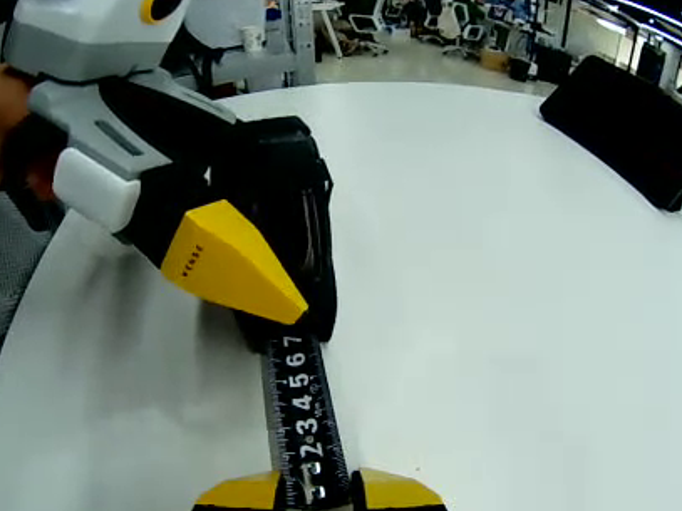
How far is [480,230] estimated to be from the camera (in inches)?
8.72

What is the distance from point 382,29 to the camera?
4192 millimetres

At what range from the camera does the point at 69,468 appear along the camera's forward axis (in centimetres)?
10.2

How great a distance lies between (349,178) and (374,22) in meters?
4.652

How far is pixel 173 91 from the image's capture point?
0.165m

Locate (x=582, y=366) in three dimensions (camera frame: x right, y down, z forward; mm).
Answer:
(127, 51, 147)

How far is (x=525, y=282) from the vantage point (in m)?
0.189

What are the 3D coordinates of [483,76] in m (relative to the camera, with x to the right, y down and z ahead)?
(1.586, -2.018, 3.368)

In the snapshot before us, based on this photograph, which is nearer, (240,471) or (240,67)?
(240,471)

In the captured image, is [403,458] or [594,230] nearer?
[403,458]

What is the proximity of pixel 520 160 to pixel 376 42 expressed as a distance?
449.0cm

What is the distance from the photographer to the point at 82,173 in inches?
3.63

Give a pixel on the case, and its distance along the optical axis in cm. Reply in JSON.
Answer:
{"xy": [300, 213], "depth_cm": 13.3}

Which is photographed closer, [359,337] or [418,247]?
[359,337]

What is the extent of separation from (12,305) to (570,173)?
0.510 meters

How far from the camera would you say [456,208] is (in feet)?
0.782

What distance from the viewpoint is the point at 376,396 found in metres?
0.139

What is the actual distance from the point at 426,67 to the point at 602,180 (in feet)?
12.242

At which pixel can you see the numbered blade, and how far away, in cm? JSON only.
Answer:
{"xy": [304, 407], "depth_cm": 11.9}
